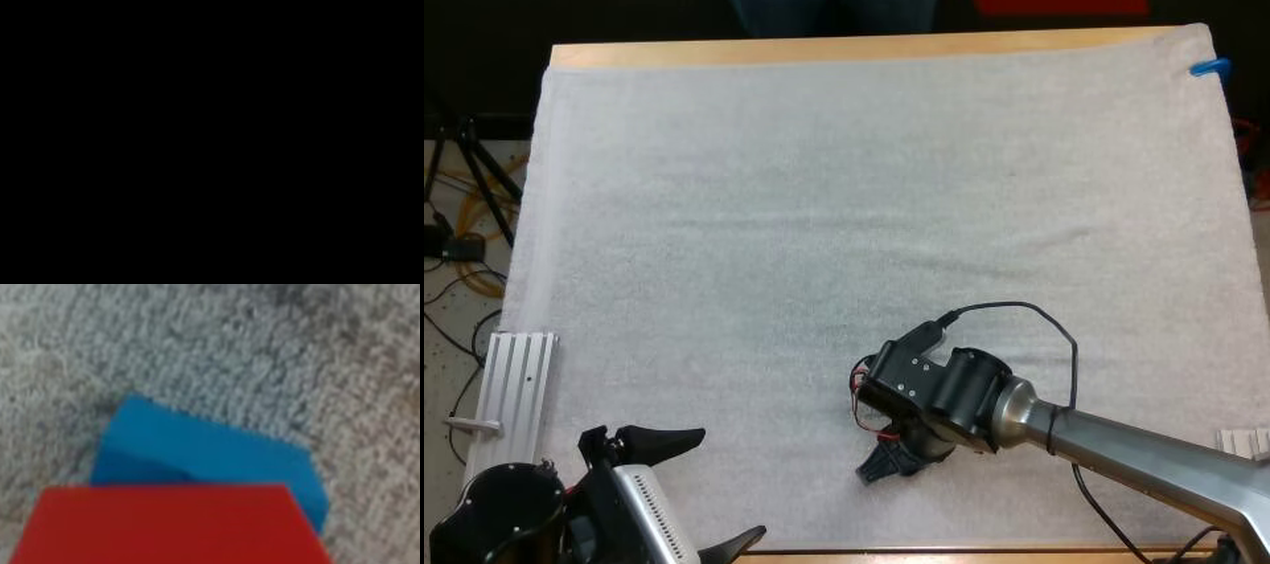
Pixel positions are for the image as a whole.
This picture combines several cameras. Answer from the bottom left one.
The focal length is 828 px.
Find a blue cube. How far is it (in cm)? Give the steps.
Location: (206, 459)
Edge pixels: (101, 437), (322, 483)
Apparent size = sqrt((322 - 101)^2 + (483 - 437)^2) = 226 px
Real size ≈ 4.2 cm
Depth = focal length * real size / apparent size = 828 * 4.2 / 226 = 15.4 cm
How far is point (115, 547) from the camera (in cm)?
11.3
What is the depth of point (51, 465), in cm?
18.9
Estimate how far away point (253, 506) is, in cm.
13.0
